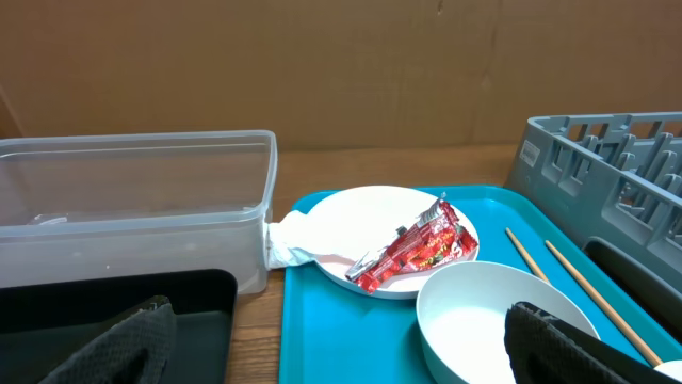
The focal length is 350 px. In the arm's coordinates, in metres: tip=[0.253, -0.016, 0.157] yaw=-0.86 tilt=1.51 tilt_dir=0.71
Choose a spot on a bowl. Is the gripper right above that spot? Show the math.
Bowl: pixel (481, 319)
Where the gripper would land: below the picture
Offset right in the picture ≈ 0.117 m
Offset up in the picture ≈ 0.131 m
Picture right, in the arm's axes = (cos(yaw), sin(yaw)) = (cos(-0.86), sin(-0.86)) = (0.652, -0.758)
Picture up, in the arm's axes = (-sin(yaw), cos(yaw)) = (0.758, 0.652)
Move = offset right × picture right + offset up × picture up = 0.117 × (0.652, -0.758) + 0.131 × (0.758, 0.652) = (0.176, -0.003) m
Goal = tip + move = (0.253, -0.016) + (0.176, -0.003) = (0.429, -0.019) m
Length of the move = √(0.176² + (-0.003)²) = 0.176 m
Lined up (within 0.02 m)? 0.176 ≥ 0.02, so no
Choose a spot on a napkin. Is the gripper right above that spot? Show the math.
Napkin: pixel (293, 240)
Where the gripper would land: below the picture
Offset right in the picture ≈ -0.044 m
Offset up in the picture ≈ 0.195 m
Picture right, in the arm's axes = (cos(yaw), sin(yaw)) = (cos(-0.86), sin(-0.86)) = (0.652, -0.758)
Picture up, in the arm's axes = (-sin(yaw), cos(yaw)) = (0.758, 0.652)
Move = offset right × picture right + offset up × picture up = -0.044 × (0.652, -0.758) + 0.195 × (0.758, 0.652) = (0.119, 0.160) m
Goal = tip + move = (0.253, -0.016) + (0.119, 0.160) = (0.372, 0.144) m
Length of the move = √(0.119² + 0.160²) = 0.199 m
Lined up (within 0.02 m)? 0.199 ≥ 0.02, so no
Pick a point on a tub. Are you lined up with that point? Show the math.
Tub: pixel (140, 203)
Where the gripper would land: below the picture
Offset right in the picture ≈ -0.255 m
Offset up in the picture ≈ 0.304 m
Picture right, in the arm's axes = (cos(yaw), sin(yaw)) = (cos(-0.86), sin(-0.86)) = (0.652, -0.758)
Picture up, in the arm's axes = (-sin(yaw), cos(yaw)) = (0.758, 0.652)
Move = offset right × picture right + offset up × picture up = -0.255 × (0.652, -0.758) + 0.304 × (0.758, 0.652) = (0.064, 0.391) m
Goal = tip + move = (0.253, -0.016) + (0.064, 0.391) = (0.317, 0.375) m
Length of the move = √(0.064² + 0.391²) = 0.396 m
Lined up (within 0.02 m)? 0.396 ≥ 0.02, so no
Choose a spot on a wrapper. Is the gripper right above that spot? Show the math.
Wrapper: pixel (415, 248)
Where the gripper would land: below the picture
Offset right in the picture ≈ 0.073 m
Offset up in the picture ≈ 0.203 m
Picture right, in the arm's axes = (cos(yaw), sin(yaw)) = (cos(-0.86), sin(-0.86)) = (0.652, -0.758)
Picture up, in the arm's axes = (-sin(yaw), cos(yaw)) = (0.758, 0.652)
Move = offset right × picture right + offset up × picture up = 0.073 × (0.652, -0.758) + 0.203 × (0.758, 0.652) = (0.201, 0.077) m
Goal = tip + move = (0.253, -0.016) + (0.201, 0.077) = (0.454, 0.061) m
Length of the move = √(0.201² + 0.077²) = 0.215 m
Lined up (within 0.02 m)? 0.215 ≥ 0.02, so no
